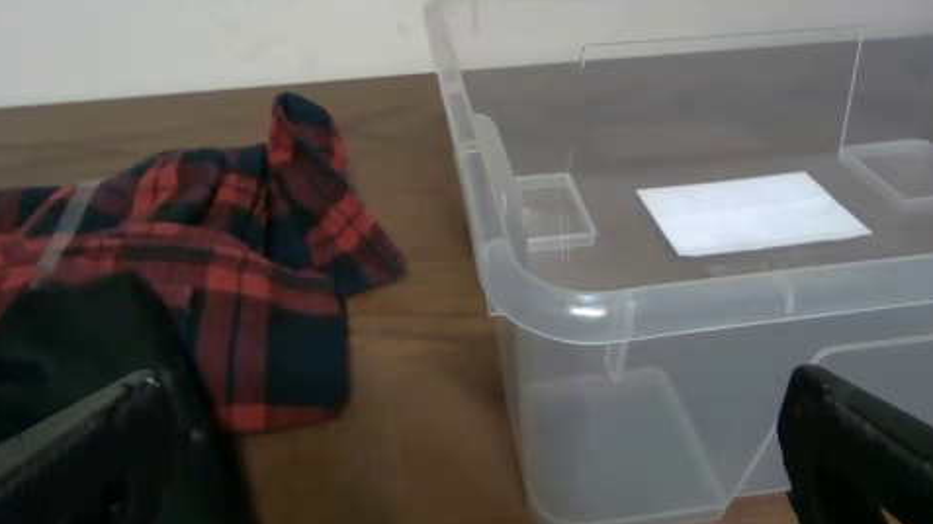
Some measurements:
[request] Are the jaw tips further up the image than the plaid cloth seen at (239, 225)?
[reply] no
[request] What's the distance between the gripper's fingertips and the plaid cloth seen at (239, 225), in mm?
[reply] 268mm
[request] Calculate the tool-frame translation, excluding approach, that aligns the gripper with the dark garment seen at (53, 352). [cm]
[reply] left: 15.9cm, down: 9.6cm
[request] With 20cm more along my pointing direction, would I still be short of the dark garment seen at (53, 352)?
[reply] no
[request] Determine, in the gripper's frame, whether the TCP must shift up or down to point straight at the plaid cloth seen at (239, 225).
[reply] down
